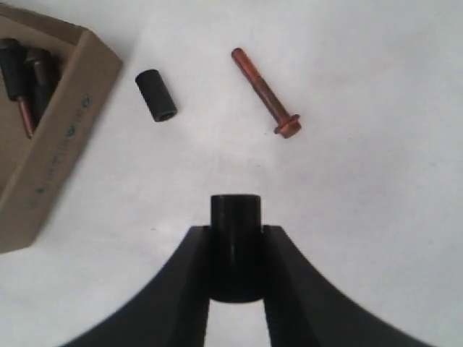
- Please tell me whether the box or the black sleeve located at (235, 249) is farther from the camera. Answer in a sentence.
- Comparing the black sleeve located at (235, 249) and the box, the more distant object is the box.
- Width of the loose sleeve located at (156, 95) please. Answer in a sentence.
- Edge to edge, the loose sleeve located at (156, 95) spans 0.019 metres.
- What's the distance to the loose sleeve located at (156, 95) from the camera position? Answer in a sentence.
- Seen from the camera, the loose sleeve located at (156, 95) lies at a depth of 0.262 metres.
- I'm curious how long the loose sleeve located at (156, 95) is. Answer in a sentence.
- The span of the loose sleeve located at (156, 95) along its longest direction is 0.039 metres.
